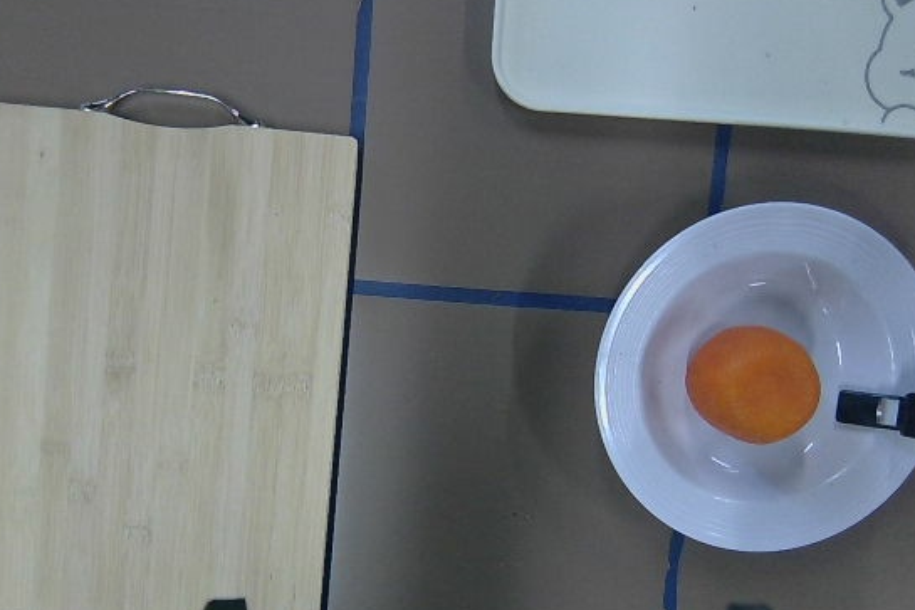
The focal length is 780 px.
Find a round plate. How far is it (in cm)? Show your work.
Position in the image: (803, 271)
Opposite edges: (767, 204), (767, 550)
Size in the image = 550 - 204 = 346 px
Actual size ~ 22.6 cm
Depth = focal length * actual size / size in the image = 780 * 22.6 / 346 = 50.9 cm
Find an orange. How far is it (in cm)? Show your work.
Position in the image: (751, 377)
Opposite edges: (729, 432), (778, 333)
Size in the image = sqrt((778 - 729)**2 + (432 - 333)**2) = 110 px
Actual size ~ 6.8 cm
Depth = focal length * actual size / size in the image = 780 * 6.8 / 110 = 48.2 cm
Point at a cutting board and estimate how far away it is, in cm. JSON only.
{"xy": [158, 273], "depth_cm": 50.1}
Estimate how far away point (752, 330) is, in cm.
49.0
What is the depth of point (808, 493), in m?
0.52
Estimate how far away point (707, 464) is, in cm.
52.1
